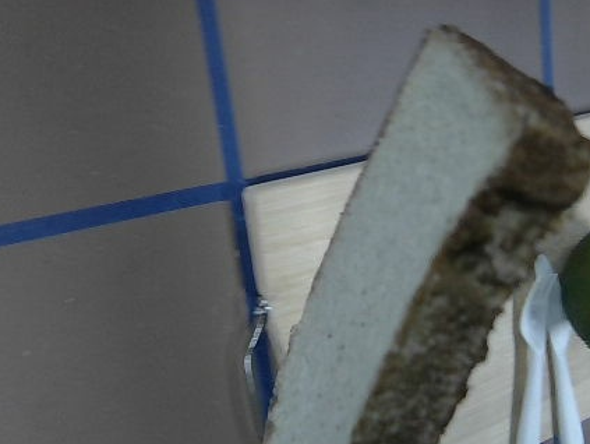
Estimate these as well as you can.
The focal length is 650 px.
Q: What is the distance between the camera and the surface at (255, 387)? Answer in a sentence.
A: In camera coordinates, the surface at (255, 387) has a depth of 38.3 cm.
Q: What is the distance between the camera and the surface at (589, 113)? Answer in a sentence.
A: In camera coordinates, the surface at (589, 113) has a depth of 45.7 cm.
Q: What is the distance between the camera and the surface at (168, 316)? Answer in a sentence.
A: In camera coordinates, the surface at (168, 316) has a depth of 35.2 cm.
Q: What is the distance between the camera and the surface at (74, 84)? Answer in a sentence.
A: In camera coordinates, the surface at (74, 84) has a depth of 31.2 cm.
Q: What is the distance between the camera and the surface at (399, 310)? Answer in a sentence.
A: In camera coordinates, the surface at (399, 310) has a depth of 11.6 cm.
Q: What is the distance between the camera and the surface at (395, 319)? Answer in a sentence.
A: In camera coordinates, the surface at (395, 319) has a depth of 11.7 cm.
